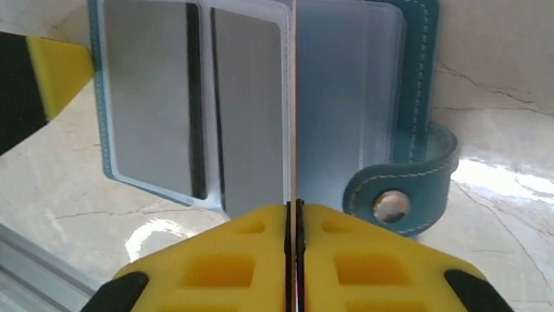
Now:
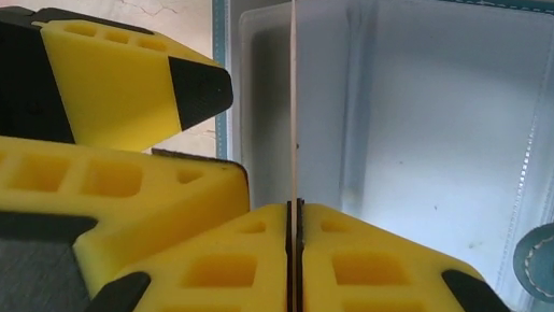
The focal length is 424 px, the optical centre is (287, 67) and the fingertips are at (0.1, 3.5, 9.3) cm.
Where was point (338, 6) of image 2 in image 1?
[196, 7]
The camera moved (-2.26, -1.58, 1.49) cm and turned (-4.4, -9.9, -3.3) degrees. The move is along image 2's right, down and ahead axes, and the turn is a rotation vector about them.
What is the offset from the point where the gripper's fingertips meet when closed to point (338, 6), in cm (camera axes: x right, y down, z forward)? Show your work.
Match in image 1: (196, 7)
Lens distortion: small
Corrected for the turn = (196, 7) rotated by (4.4, 9.9, 3.3) degrees = (274, -28)
Shift in x = 274 - 338 = -64 px
Pixels from centre = 274 - 287 = -13 px
Depth = (focal length × move right - pixels from centre × move ahead) / shift = (424 × (-2.26) - (-13) × 1.49) / (-64) = (-958.24 - (-19.37)) / (-64) = -938.87 / (-64) = 14.7 cm
Right of the camera = (x - centre x) × depth / focal length = (338 - 287) × 14.7 / 424 = 1.8 cm
Down from the camera = (y - centre y) × depth / focal length = (6 - 67) × 14.7 / 424 = -2.1 cm
Offset = (right, down, depth) - fingertips = (1.8, -2.1, 14.7) - (0.1, 3.5, 9.3) = (1.7, -5.6, 5.4) cm
Between the fingers? no
